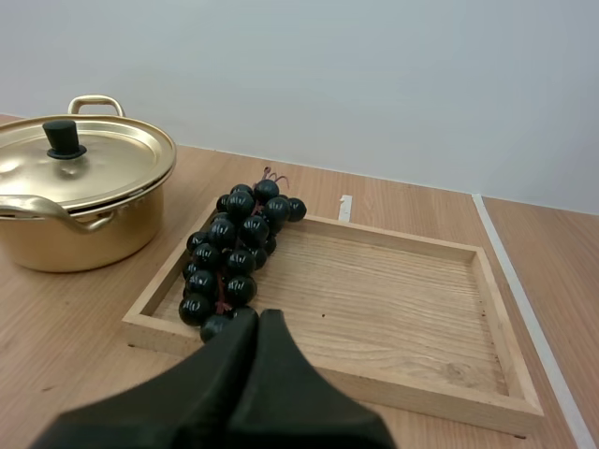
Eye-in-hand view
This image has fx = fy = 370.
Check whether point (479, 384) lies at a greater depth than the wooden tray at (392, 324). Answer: no
